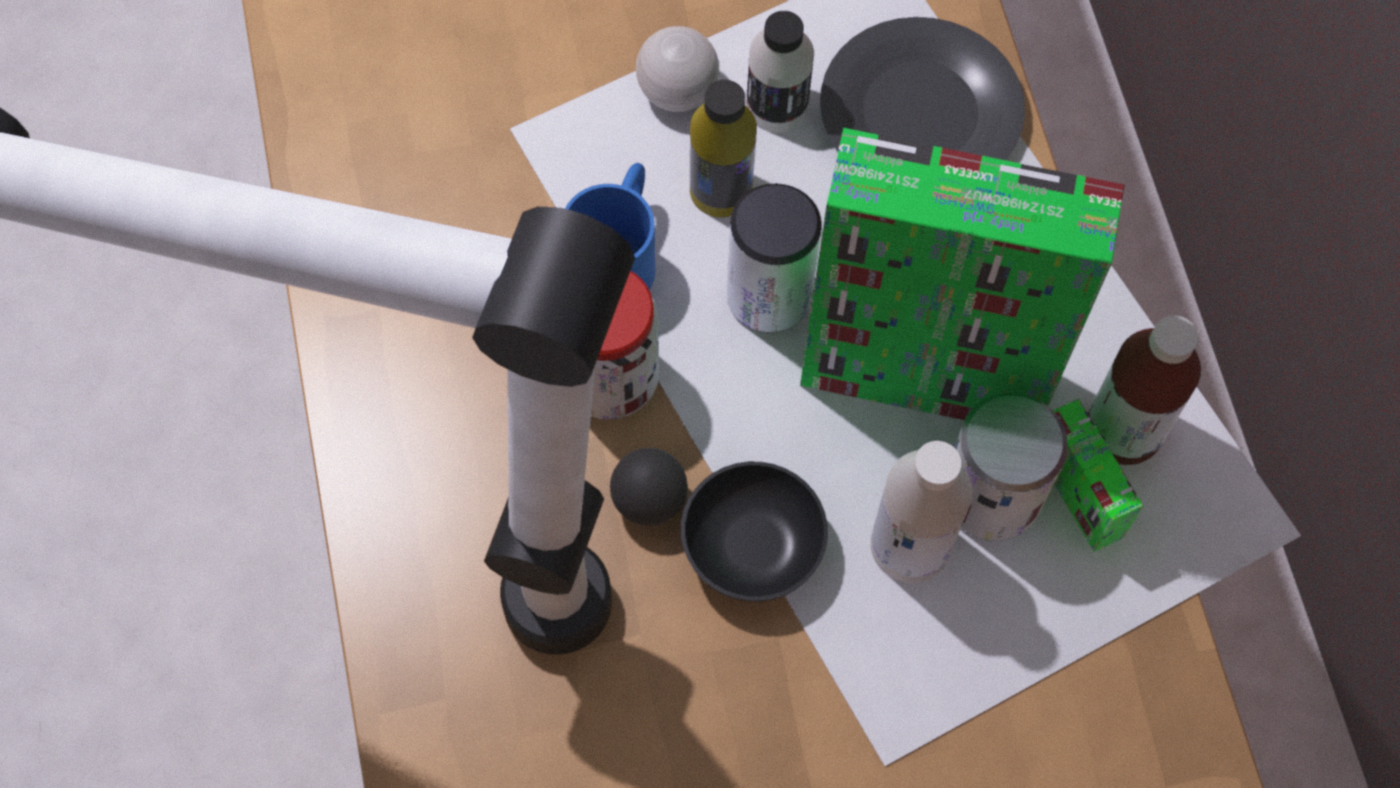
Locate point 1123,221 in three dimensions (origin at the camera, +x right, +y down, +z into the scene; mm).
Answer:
(490, -200, 2293)

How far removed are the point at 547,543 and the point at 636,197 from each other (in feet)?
1.125

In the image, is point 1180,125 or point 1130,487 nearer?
point 1130,487

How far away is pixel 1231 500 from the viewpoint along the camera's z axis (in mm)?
1466

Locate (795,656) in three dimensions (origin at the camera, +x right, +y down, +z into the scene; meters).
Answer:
(0.068, 0.188, 1.417)

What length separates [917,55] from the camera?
5.278 ft

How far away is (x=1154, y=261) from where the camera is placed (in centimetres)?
227.3

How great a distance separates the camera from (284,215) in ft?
3.253

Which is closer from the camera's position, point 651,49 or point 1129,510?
point 1129,510

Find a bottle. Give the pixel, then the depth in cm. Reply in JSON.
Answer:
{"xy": [1147, 389], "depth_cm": 136.5}

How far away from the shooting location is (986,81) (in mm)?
1595

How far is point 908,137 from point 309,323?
49.3cm

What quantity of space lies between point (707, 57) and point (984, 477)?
1.369 ft

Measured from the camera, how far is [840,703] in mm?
1404

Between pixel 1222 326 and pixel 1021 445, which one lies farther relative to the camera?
pixel 1222 326

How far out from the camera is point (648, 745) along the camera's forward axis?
139.0 cm

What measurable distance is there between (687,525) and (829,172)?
0.327m

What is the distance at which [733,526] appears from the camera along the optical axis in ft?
4.754
